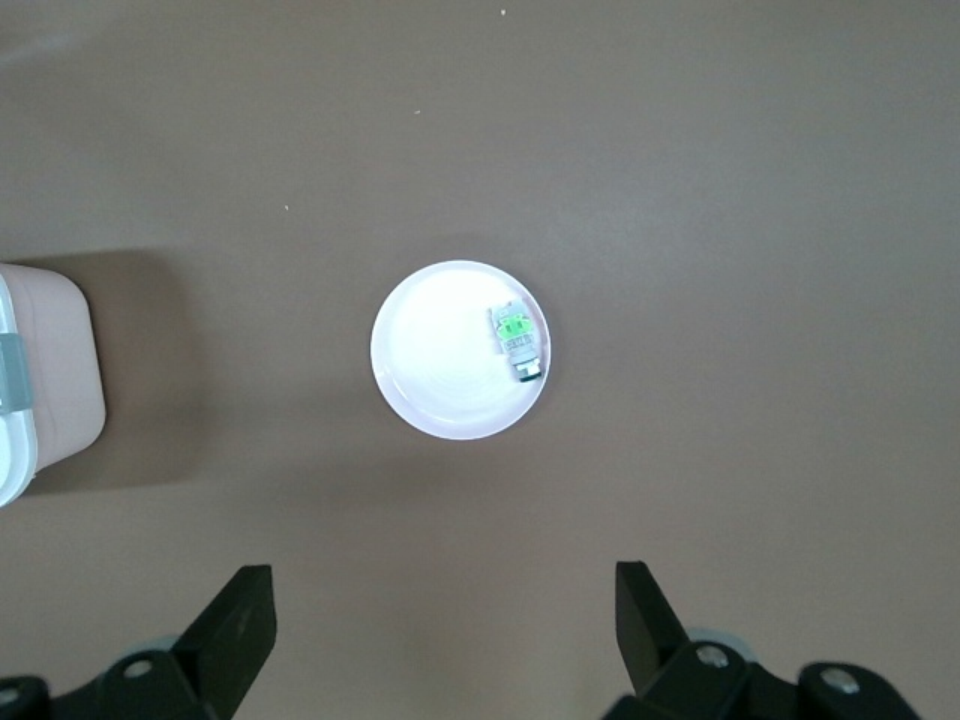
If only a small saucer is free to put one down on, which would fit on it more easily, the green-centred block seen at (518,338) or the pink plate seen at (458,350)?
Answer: the green-centred block
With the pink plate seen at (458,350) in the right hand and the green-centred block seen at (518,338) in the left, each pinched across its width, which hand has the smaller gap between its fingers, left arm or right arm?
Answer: left arm
